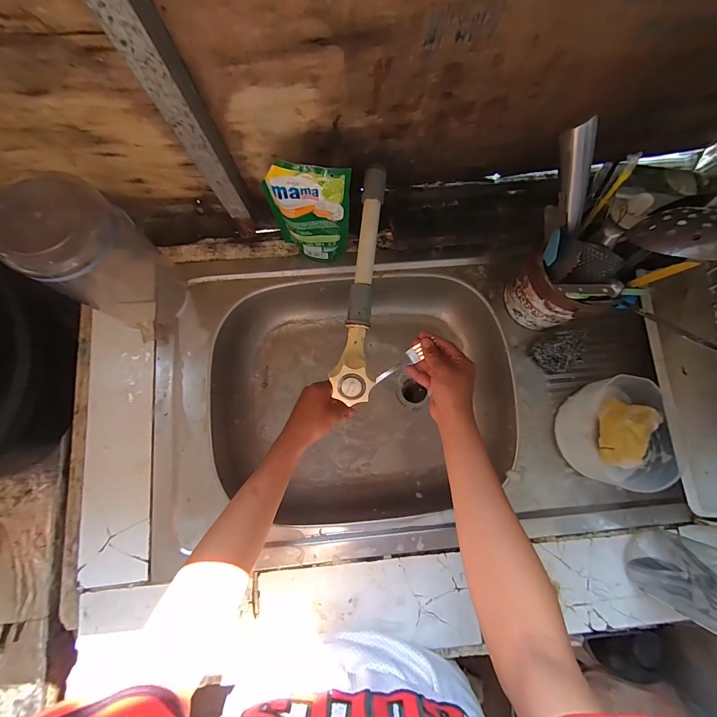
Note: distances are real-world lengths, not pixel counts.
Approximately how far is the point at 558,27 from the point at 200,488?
664mm

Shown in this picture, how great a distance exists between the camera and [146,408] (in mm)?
496

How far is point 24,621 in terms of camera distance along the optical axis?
1.936ft

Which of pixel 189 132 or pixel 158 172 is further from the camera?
pixel 158 172

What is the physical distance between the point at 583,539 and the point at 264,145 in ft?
2.24

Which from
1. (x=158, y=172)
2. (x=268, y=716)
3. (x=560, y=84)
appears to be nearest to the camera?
(x=268, y=716)

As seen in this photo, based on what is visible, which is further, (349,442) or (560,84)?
(349,442)

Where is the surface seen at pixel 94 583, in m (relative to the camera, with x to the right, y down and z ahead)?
(-0.357, 0.304, 0.454)

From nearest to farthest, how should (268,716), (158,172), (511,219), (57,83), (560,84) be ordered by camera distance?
(268,716), (57,83), (560,84), (158,172), (511,219)

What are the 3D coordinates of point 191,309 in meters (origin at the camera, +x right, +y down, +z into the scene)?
(-0.265, -0.077, 0.533)

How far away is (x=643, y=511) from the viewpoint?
0.49 m

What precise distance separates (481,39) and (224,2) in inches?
9.03

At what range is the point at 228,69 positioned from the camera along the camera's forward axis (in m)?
0.32

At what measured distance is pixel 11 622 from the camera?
59.0 centimetres

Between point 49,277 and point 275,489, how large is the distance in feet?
1.11

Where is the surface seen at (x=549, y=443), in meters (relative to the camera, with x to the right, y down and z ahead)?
(0.294, 0.130, 0.517)

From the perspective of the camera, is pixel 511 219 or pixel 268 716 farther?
pixel 511 219

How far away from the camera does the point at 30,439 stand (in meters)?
0.63

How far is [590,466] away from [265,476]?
0.47m

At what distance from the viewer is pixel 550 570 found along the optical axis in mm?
474

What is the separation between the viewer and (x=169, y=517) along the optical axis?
475 mm

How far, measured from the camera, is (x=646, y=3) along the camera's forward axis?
0.31 m

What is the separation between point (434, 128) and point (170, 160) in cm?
34.1
